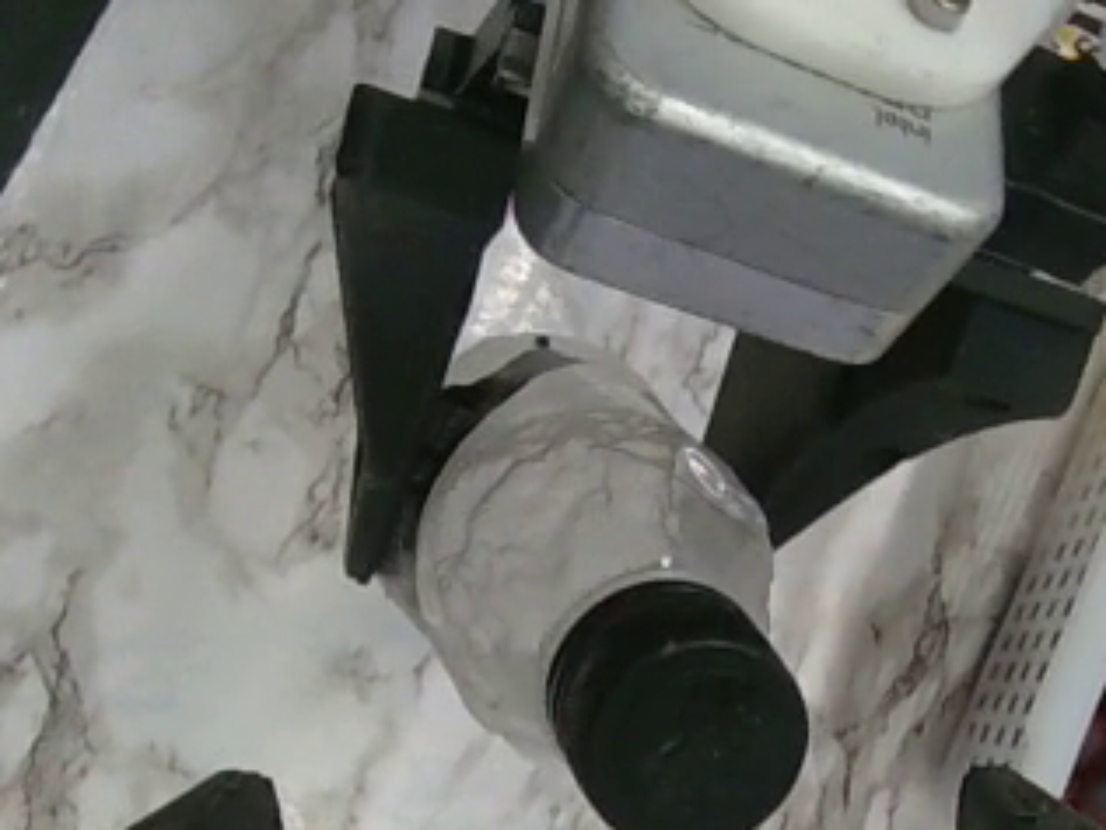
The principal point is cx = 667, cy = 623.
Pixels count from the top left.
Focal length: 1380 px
Tell me the x, y and z of the bottle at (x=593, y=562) as seen from the camera, in inches, with x right, y down, z forward.
[-0.4, -0.3, 7.7]

